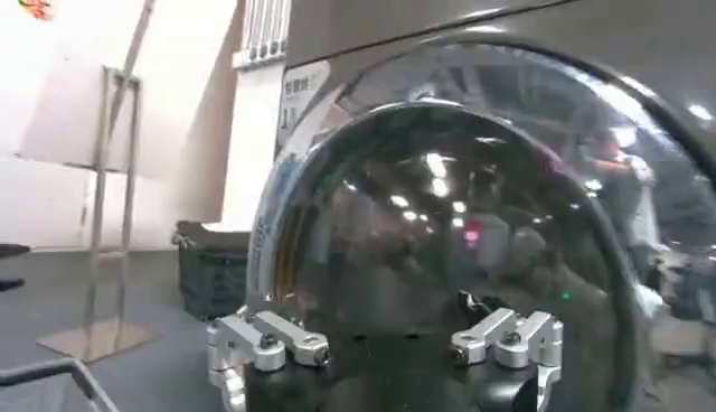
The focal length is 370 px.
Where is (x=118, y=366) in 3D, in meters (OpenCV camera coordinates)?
(-0.867, 0.543, 1.300)

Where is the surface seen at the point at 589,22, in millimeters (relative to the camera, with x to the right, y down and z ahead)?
(165, -138, 266)

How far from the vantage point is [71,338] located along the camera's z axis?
1.447 metres

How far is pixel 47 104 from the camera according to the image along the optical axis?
1.095 m

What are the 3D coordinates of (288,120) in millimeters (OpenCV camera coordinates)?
(-106, -132, 527)

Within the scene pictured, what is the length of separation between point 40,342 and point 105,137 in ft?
2.682

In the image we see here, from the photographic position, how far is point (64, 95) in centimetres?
111.3

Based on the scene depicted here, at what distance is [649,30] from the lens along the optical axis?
24.2cm

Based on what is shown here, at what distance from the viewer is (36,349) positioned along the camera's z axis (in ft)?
4.311

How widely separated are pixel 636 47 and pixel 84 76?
4.606ft

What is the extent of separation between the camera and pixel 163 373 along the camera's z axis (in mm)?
1310

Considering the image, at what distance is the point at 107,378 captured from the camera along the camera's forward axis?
3.953ft

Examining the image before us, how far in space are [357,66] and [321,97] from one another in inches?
2.75

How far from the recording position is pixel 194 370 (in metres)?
1.378

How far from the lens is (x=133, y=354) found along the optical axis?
1417 mm
